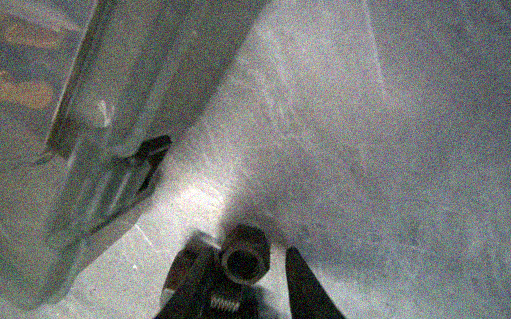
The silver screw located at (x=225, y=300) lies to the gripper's left.
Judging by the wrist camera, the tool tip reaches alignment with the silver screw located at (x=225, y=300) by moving down.
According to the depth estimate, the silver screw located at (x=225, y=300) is 0.094 meters from the camera.
